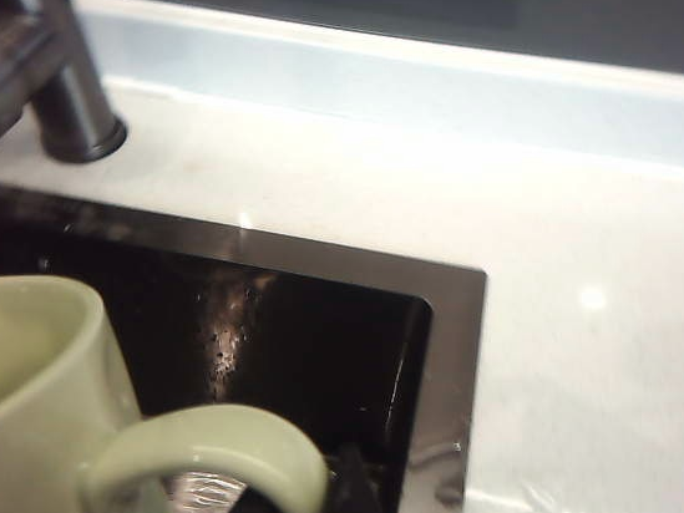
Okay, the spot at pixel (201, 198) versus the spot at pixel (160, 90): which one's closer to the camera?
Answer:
spot at pixel (201, 198)
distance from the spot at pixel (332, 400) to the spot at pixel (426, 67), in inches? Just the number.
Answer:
7.8
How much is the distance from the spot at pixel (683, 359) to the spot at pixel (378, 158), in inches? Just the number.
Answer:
7.9
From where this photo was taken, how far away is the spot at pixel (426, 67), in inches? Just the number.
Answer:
13.0
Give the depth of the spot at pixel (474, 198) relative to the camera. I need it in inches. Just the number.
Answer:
13.1
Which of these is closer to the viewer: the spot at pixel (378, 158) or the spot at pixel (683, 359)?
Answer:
spot at pixel (683, 359)
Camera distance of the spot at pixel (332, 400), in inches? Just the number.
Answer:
10.0
